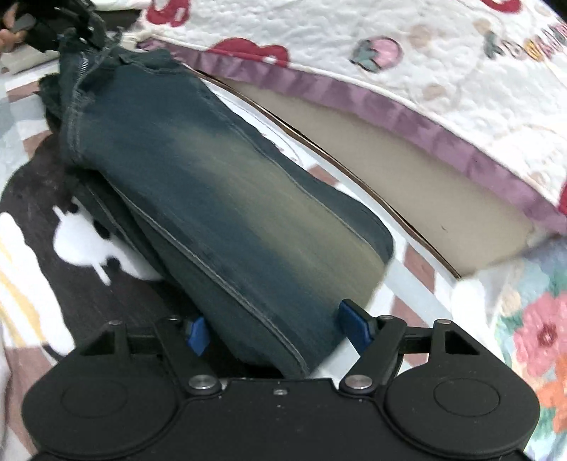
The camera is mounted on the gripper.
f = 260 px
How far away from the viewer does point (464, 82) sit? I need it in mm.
About 236 millimetres from the camera.
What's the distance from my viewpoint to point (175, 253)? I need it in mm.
Maybe 124 millimetres.
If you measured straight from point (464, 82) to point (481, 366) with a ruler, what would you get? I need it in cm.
35.6 centimetres or so.
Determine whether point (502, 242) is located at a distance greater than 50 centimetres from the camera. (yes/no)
no
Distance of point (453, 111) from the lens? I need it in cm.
26.4 centimetres.
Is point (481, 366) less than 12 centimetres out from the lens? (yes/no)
yes
